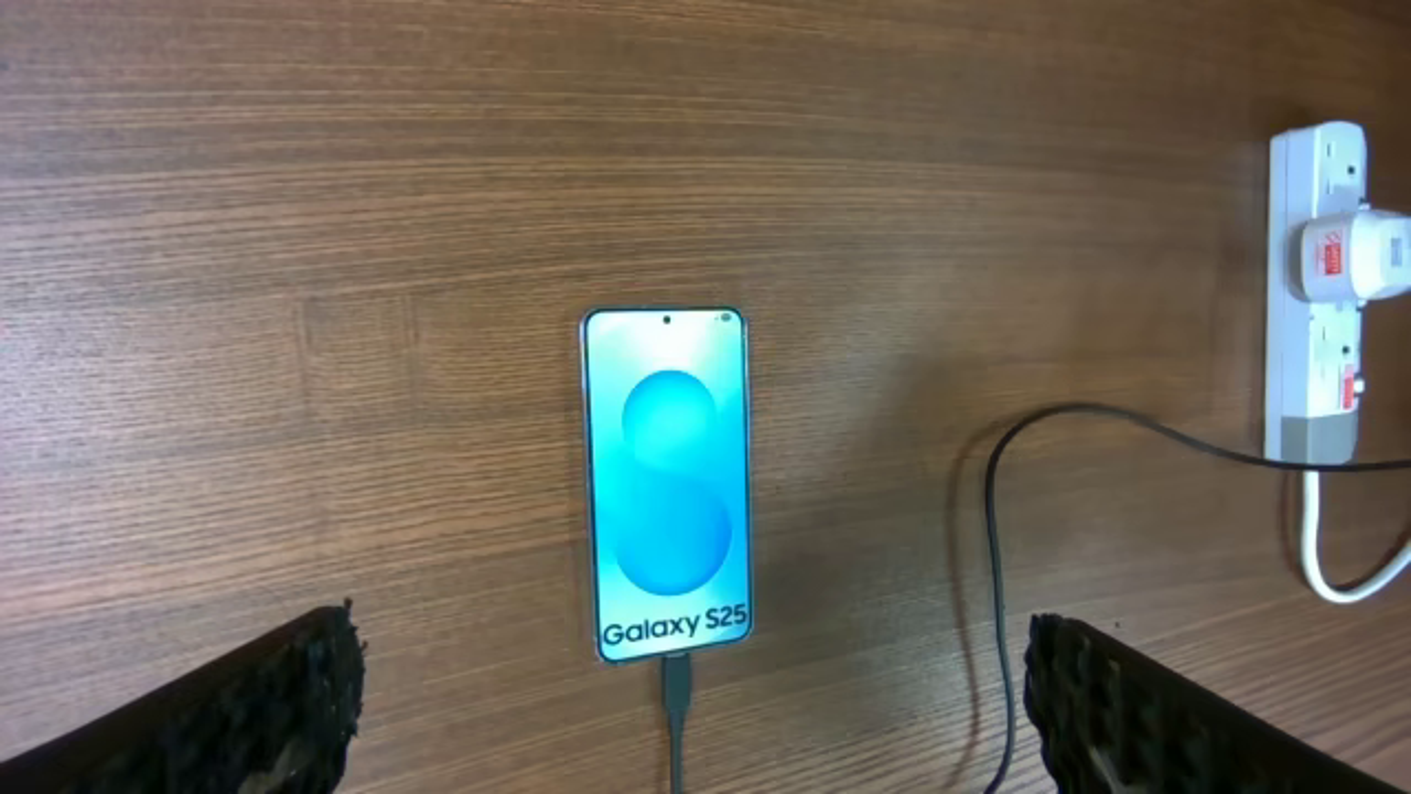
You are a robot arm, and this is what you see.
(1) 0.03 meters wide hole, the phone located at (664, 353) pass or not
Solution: Nope
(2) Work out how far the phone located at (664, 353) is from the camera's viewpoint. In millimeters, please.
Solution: It's roughly 295 millimeters from the lens.
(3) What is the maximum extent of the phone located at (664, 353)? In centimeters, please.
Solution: About 14.4 centimeters, I think.
